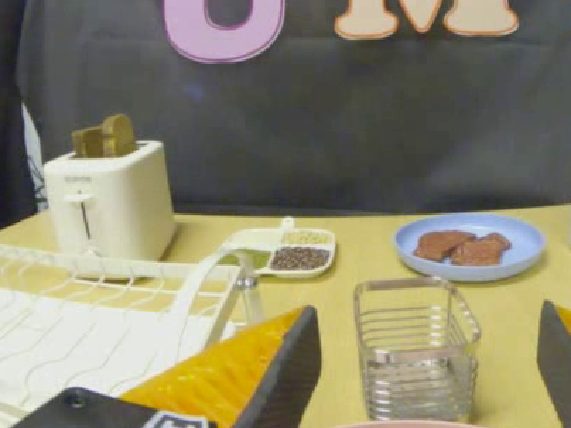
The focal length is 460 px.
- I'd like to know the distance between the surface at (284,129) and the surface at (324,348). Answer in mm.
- 604 mm
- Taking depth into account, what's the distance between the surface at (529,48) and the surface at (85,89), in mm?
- 963 mm
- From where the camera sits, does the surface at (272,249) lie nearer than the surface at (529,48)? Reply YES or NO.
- YES
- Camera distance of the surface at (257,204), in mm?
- 991 mm
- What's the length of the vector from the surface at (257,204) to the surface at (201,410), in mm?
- 898 mm
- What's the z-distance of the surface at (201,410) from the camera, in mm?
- 97 mm
